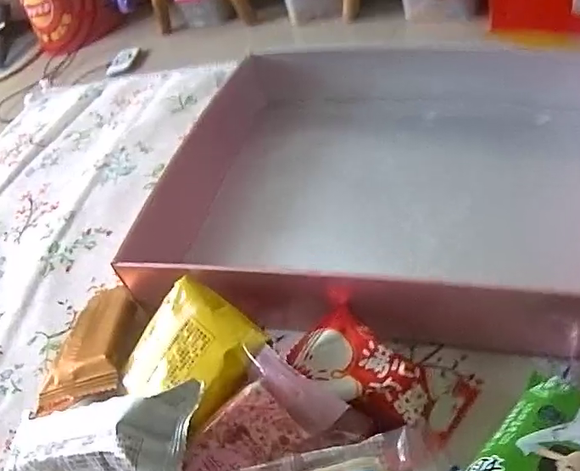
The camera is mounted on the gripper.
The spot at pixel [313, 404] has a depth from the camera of 22.8 cm.
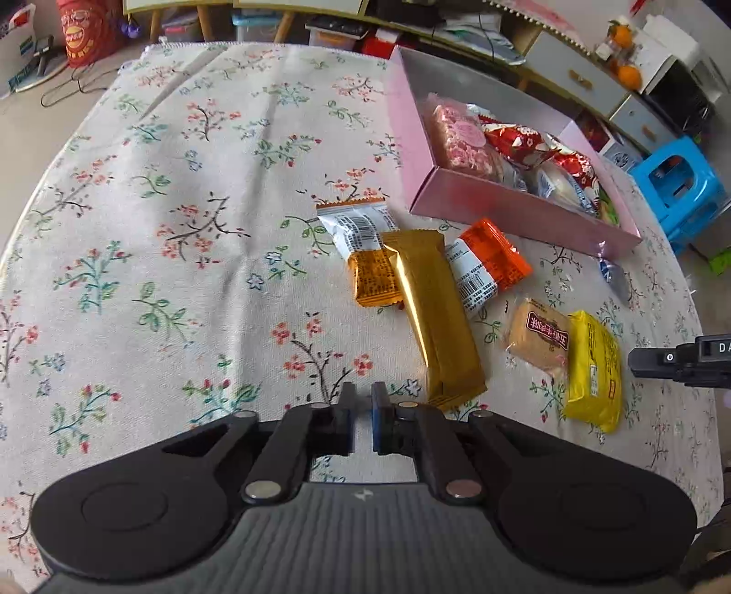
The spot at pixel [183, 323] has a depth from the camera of 15.6 cm.
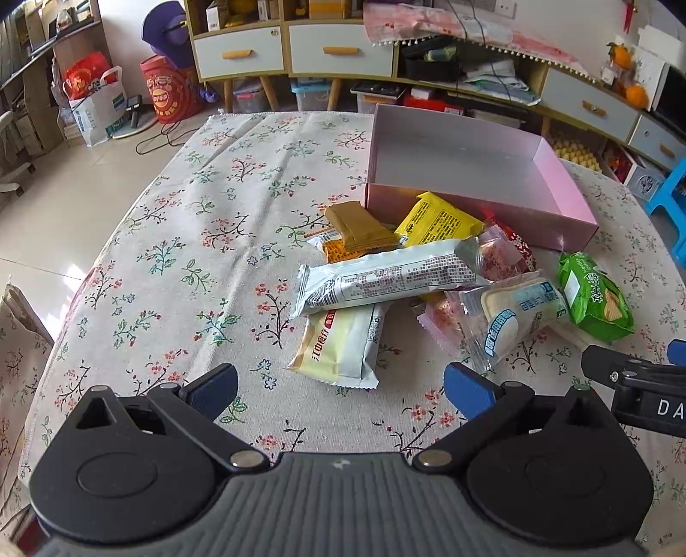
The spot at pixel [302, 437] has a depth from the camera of 19.0 cm.
